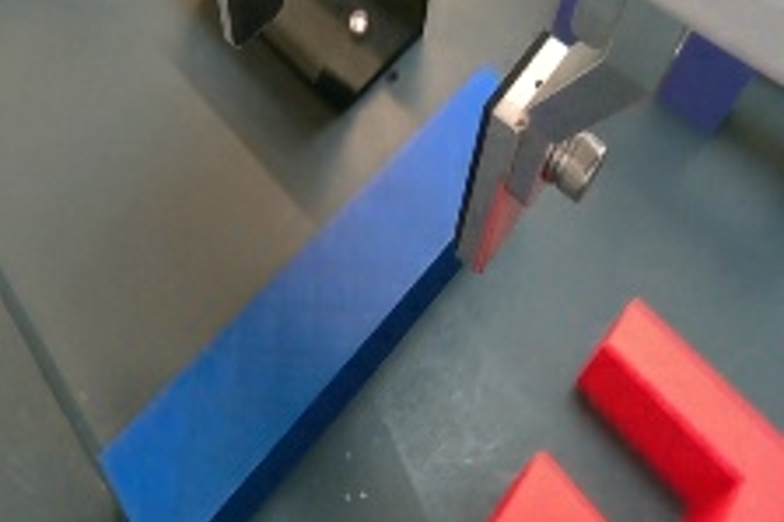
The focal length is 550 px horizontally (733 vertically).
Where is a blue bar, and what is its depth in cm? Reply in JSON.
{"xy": [201, 460], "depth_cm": 17.8}
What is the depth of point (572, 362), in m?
0.232
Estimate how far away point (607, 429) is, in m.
0.220
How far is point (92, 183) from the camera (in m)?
0.268
